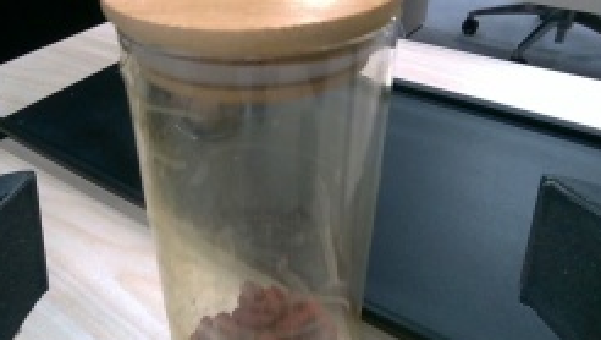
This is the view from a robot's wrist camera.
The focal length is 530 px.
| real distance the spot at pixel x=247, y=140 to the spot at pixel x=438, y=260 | 0.173 m |
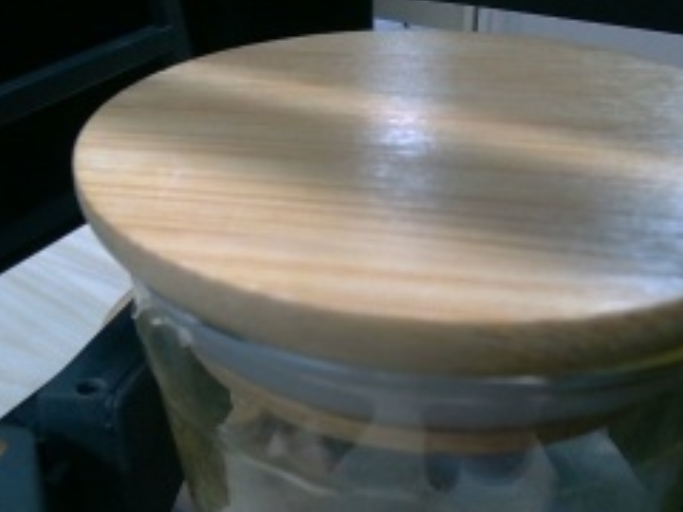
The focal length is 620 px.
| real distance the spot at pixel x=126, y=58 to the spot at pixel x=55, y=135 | 1.075 m |
